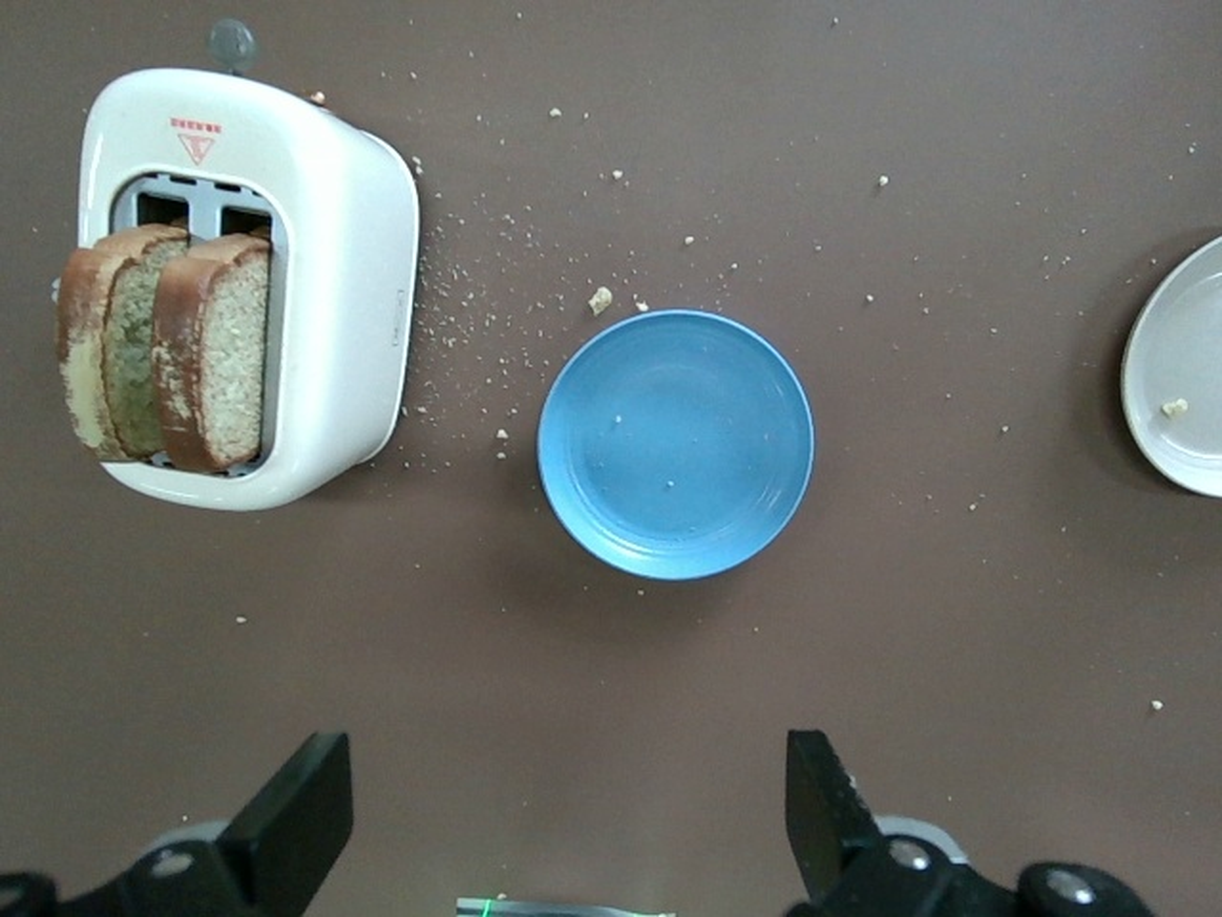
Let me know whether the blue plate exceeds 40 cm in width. no
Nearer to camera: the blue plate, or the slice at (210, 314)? slice
